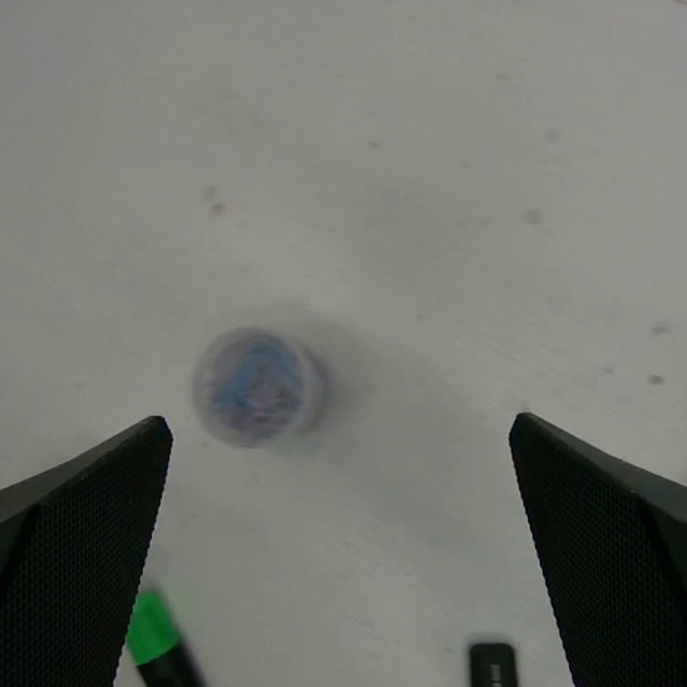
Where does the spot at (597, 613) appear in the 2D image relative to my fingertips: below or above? below
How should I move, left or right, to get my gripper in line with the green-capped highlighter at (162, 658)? left
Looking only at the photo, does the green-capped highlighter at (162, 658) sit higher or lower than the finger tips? lower
